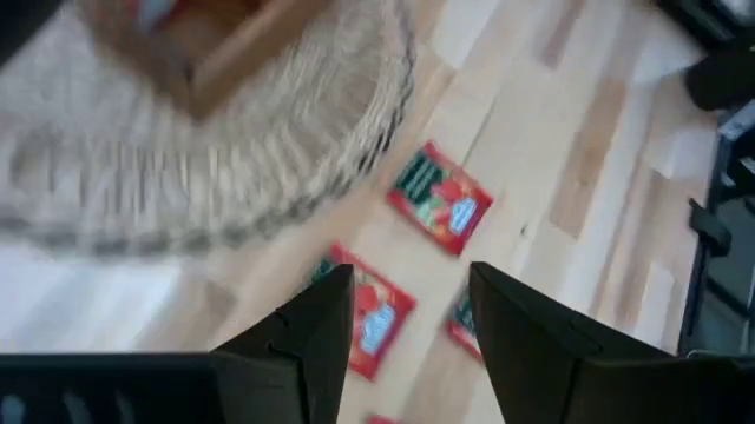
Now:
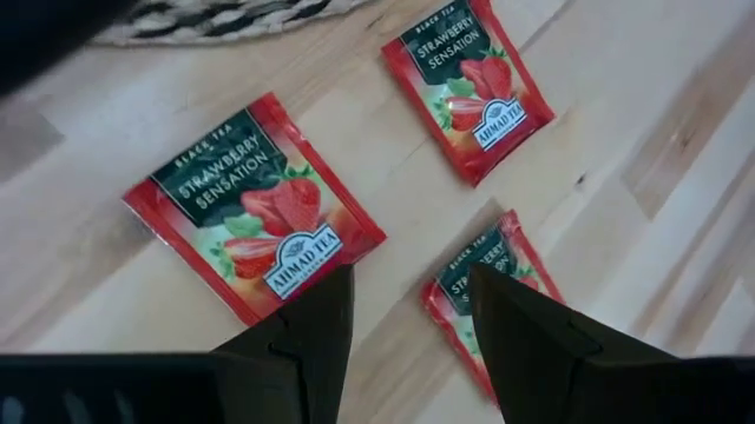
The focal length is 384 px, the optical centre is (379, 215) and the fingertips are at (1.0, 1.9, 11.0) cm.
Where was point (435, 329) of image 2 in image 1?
[461, 349]
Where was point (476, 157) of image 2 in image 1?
[454, 239]
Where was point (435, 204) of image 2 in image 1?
[439, 273]
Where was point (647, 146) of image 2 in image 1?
[559, 195]
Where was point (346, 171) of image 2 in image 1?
[385, 271]
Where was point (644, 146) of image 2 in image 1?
[558, 195]
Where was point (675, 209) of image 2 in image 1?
[591, 227]
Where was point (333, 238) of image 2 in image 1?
[388, 310]
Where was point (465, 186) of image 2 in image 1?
[453, 258]
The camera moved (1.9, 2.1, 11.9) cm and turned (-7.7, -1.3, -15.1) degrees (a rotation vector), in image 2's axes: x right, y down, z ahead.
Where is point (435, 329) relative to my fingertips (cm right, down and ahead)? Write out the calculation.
Match in image 1: (461, 349)
Lens distortion: small
Corrected for the turn = (461, 349) rotated by (7.7, 1.3, 15.1) degrees = (437, 311)
Parallax in y = 311 - 329 = -18 px
Pixels from centre = 311 - 215 = 96 px
Depth = (focal length * move down - pixels from centre * move ahead) / parallax = (384 * 2.1 - 96 * 11.9) / (-18) = (806.4 - 1142.4) / (-18) = -336 / (-18) = 18.7 cm
Right of the camera = (x - centre x) * depth / focal length = (435 - 379) * 18.7 / 384 = 2.7 cm
Down from the camera = (y - centre y) * depth / focal length = (329 - 215) * 18.7 / 384 = 5.6 cm
From the fingertips = (right, down, depth) - fingertips = (2.7, 5.6, 18.7) - (1.0, 1.9, 11.0) = (1.7, 3.7, 7.7) cm
Between the fingers? no
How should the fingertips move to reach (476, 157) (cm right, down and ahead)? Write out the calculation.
Match in image 1: (454, 239)
Lens distortion: small
Corrected for the turn = (454, 239) rotated by (7.7, 1.3, 15.1) degrees = (461, 208)
Parallax in y = 208 - 157 = 51 px
Pixels from centre = 208 - 215 = -7 px
Depth = (focal length * move down - pixels from centre * move ahead) / parallax = (384 * 2.1 - (-7) * 11.9) / 51 = (806.4 - (-83.3)) / 51 = 889.7 / 51 = 17.4 cm
Right of the camera = (x - centre x) * depth / focal length = (476 - 379) * 17.4 / 384 = 4.4 cm
Down from the camera = (y - centre y) * depth / focal length = (157 - 215) * 17.4 / 384 = -2.6 cm
From the fingertips = (right, down, depth) - fingertips = (4.4, -2.6, 17.4) - (1.0, 1.9, 11.0) = (3.4, -4.5, 6.4) cm
Between the fingers? no
